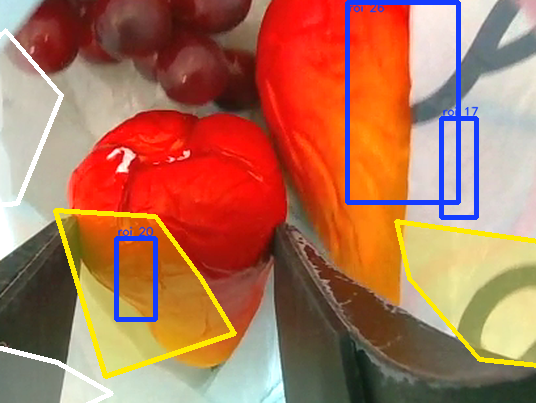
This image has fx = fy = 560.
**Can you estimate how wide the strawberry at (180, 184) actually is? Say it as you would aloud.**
Five centimetres

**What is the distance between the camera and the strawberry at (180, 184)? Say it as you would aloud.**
Thirteen centimetres

